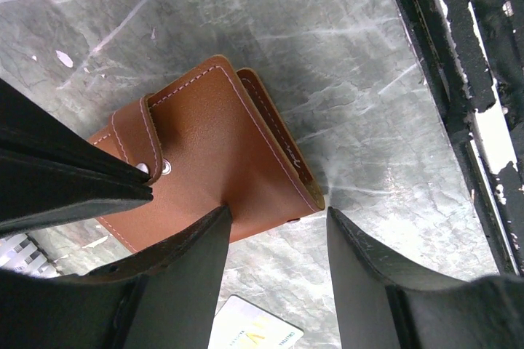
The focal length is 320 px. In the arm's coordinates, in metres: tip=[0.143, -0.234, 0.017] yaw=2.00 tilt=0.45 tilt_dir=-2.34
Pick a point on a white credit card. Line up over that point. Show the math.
White credit card: pixel (247, 329)
Going straight down, the gripper lands at: (277, 213)
Error right in the image ≈ -0.026 m
Error up in the image ≈ -0.104 m
Image right, in the arm's axes = (cos(yaw), sin(yaw)) = (cos(2.00), sin(2.00)) = (-0.416, 0.909)
Image up, in the arm's axes = (-sin(yaw), cos(yaw)) = (-0.909, -0.416)
Move = error right * image right + error up * image up = -0.026 * (-0.416, 0.909) + (-0.104) * (-0.909, -0.416) = (0.105, 0.020) m
New position = tip + move = (0.143, -0.234) + (0.105, 0.020) = (0.248, -0.214) m
Length of the move = sqrt(0.105^2 + 0.020^2) = 0.107 m
Lined up to begin with (within 0.02 m)? 0.107 >= 0.02, so no
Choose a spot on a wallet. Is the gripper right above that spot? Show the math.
Wallet: pixel (199, 134)
Going straight down, the gripper lands at: (277, 213)
Error right in the image ≈ -0.031 m
Error up in the image ≈ 0.040 m
Image right, in the arm's axes = (cos(yaw), sin(yaw)) = (cos(2.00), sin(2.00)) = (-0.416, 0.909)
Image up, in the arm's axes = (-sin(yaw), cos(yaw)) = (-0.909, -0.416)
Move = error right * image right + error up * image up = -0.031 * (-0.416, 0.909) + 0.040 * (-0.909, -0.416) = (-0.023, -0.045) m
New position = tip + move = (0.143, -0.234) + (-0.023, -0.045) = (0.120, -0.279) m
Length of the move = sqrt((-0.023)^2 + (-0.045)^2) = 0.051 m
Lined up (within 0.02 m)? 0.051 >= 0.02, so no
